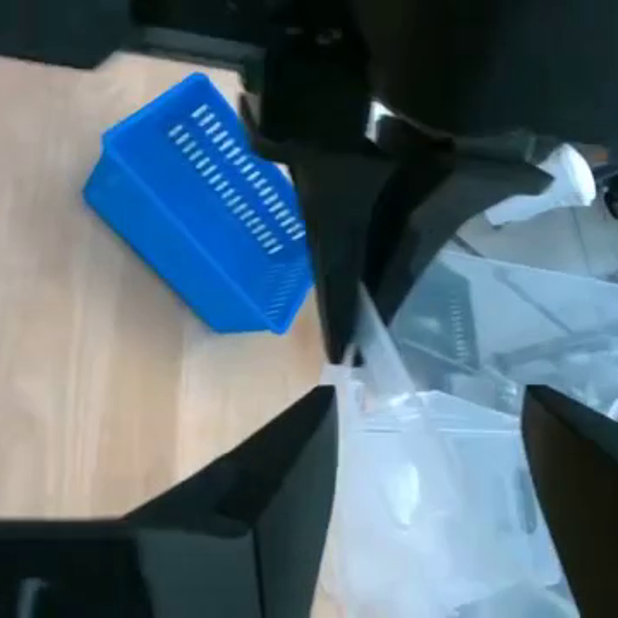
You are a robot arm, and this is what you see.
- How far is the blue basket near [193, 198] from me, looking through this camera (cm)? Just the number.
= 39.8
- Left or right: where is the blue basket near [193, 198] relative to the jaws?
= left
